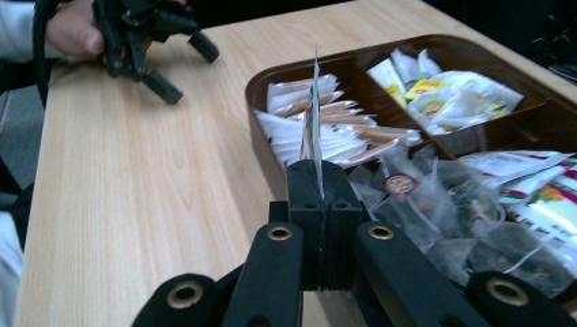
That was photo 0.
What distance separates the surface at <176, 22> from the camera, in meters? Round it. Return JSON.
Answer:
{"result_m": 0.35}
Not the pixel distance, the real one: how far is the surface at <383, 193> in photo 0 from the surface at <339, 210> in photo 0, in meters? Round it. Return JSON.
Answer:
{"result_m": 0.13}
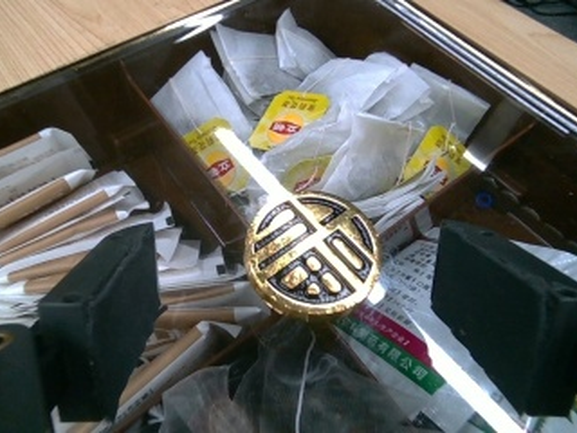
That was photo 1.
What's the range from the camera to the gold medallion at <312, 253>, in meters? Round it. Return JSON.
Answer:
{"result_m": 0.09}
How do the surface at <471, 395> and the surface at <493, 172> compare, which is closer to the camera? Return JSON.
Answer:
{"result": "surface at <471, 395>"}
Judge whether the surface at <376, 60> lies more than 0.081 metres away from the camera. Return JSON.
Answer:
{"result": true}
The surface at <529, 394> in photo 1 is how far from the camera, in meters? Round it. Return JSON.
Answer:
{"result_m": 0.07}
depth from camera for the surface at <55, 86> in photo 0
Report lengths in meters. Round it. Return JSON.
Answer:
{"result_m": 0.36}
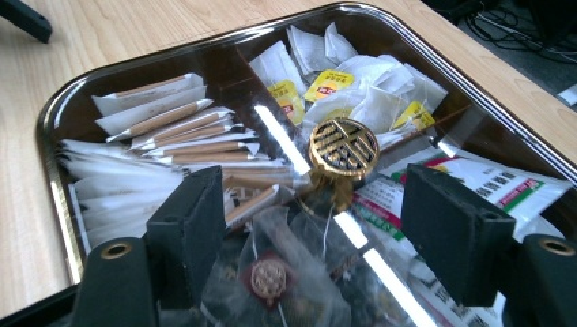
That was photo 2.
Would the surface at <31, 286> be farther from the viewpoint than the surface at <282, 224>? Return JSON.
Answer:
{"result": true}
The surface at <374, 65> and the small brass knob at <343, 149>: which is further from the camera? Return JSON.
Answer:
{"result": "surface at <374, 65>"}
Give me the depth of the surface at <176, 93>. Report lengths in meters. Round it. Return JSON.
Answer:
{"result_m": 0.19}
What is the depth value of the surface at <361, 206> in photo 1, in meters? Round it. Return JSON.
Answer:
{"result_m": 0.14}
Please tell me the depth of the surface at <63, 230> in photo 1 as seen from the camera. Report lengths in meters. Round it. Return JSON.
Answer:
{"result_m": 0.14}
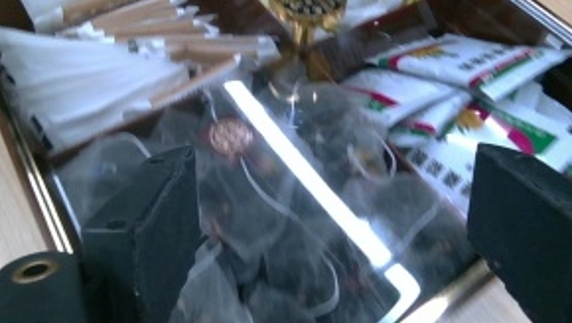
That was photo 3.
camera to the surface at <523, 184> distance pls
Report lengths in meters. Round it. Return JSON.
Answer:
{"result_m": 0.08}
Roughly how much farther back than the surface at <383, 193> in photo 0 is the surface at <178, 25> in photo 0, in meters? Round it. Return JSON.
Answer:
{"result_m": 0.16}
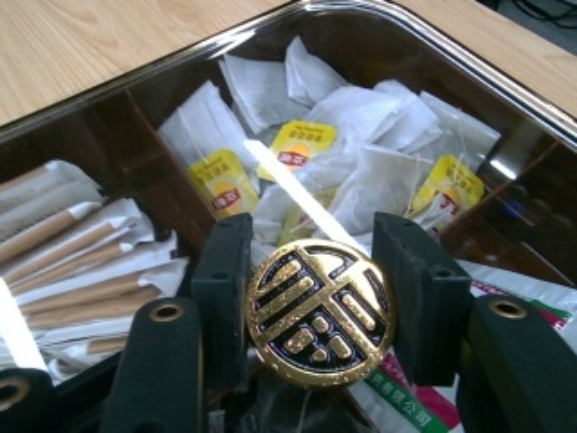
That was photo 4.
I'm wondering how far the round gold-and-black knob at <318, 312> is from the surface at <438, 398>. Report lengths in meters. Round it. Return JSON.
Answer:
{"result_m": 0.06}
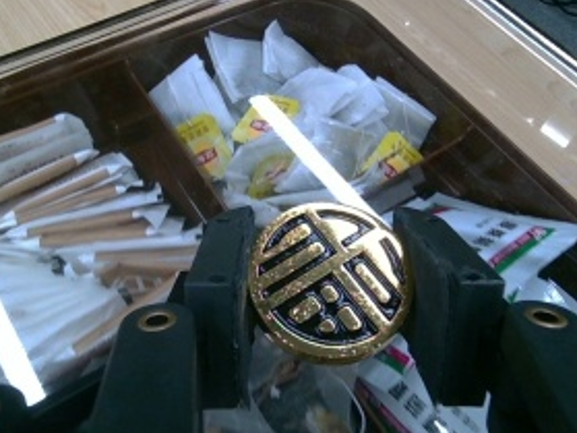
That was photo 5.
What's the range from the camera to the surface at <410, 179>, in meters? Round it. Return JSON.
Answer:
{"result_m": 0.22}
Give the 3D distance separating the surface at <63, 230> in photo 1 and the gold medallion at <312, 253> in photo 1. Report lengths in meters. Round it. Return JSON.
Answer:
{"result_m": 0.10}
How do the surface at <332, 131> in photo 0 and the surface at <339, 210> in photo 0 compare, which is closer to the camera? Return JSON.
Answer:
{"result": "surface at <339, 210> in photo 0"}
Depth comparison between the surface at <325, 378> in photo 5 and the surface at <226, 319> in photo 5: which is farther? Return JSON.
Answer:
{"result": "surface at <325, 378> in photo 5"}
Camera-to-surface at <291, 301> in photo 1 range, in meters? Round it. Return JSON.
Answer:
{"result_m": 0.09}
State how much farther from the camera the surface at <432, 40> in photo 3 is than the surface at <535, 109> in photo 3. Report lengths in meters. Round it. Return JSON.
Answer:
{"result_m": 0.06}
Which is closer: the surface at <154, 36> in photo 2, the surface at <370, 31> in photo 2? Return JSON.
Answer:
{"result": "surface at <370, 31> in photo 2"}
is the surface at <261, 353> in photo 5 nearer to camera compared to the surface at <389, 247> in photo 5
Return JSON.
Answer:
{"result": false}
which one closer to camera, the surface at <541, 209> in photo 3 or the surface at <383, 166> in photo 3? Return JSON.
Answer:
{"result": "surface at <541, 209> in photo 3"}
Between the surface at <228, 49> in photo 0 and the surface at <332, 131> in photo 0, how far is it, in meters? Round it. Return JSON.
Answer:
{"result_m": 0.26}
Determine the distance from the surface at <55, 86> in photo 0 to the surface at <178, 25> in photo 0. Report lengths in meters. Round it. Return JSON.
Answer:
{"result_m": 0.17}
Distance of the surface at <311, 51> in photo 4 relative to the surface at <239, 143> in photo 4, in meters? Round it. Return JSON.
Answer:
{"result_m": 0.08}
